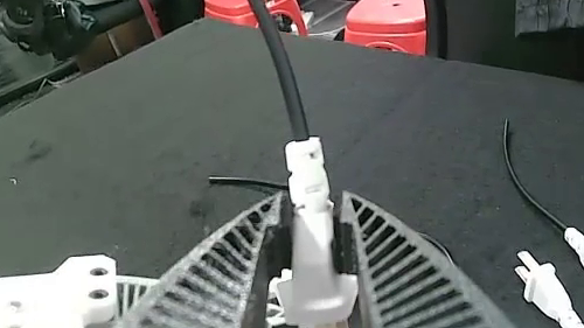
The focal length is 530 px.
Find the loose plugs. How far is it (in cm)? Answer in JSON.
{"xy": [549, 287], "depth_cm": 27.3}
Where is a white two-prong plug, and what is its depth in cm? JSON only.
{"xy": [311, 272], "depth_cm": 12.4}
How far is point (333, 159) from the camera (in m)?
0.40
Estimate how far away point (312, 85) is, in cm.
49.3
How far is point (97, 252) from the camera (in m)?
0.36
